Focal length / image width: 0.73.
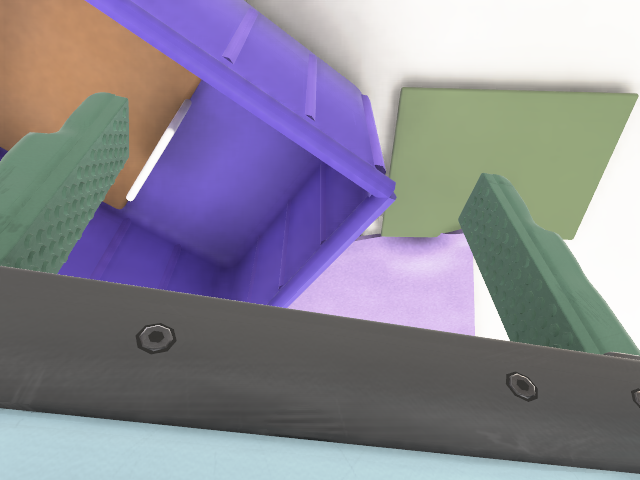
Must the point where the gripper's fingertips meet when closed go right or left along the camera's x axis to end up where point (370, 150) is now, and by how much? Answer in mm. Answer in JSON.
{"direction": "right", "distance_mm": 25}

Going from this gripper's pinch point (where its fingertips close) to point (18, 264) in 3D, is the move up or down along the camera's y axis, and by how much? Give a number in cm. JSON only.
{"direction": "down", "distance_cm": 2.9}

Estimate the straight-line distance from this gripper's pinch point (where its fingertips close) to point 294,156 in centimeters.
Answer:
13.5

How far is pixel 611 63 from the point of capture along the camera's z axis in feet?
0.861

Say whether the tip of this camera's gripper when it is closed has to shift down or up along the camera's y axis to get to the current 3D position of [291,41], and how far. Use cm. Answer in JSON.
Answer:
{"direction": "up", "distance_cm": 7.6}

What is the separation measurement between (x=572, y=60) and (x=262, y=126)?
0.177 metres

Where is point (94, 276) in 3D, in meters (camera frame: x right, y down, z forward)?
(-0.124, 0.020, 0.260)

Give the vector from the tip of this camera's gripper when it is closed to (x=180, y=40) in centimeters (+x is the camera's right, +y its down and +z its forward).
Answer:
(-4.2, -4.1, 0.4)

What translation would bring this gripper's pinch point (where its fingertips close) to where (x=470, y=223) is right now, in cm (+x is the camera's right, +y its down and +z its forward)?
(5.3, 1.9, 0.4)

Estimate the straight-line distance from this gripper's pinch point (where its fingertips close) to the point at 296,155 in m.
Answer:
0.135

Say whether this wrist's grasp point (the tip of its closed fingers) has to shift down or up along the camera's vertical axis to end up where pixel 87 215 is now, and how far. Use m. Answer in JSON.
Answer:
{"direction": "down", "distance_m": 0.018}

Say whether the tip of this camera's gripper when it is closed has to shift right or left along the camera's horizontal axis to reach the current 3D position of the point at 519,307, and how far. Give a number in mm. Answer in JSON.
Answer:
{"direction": "right", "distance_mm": 54}

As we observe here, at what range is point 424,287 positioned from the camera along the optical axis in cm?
36.1

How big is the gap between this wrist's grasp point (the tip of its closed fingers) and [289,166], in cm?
13.8

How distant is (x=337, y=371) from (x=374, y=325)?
0.036ft

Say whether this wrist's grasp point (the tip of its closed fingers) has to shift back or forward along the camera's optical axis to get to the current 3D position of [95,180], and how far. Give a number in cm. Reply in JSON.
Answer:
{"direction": "back", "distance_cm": 3.3}

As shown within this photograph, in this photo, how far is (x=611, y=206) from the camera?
0.321 meters

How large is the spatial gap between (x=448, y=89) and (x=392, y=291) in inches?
6.31

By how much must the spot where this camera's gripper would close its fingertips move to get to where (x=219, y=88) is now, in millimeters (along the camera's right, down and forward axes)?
(-31, -28, 11)

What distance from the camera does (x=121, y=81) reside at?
0.248 metres
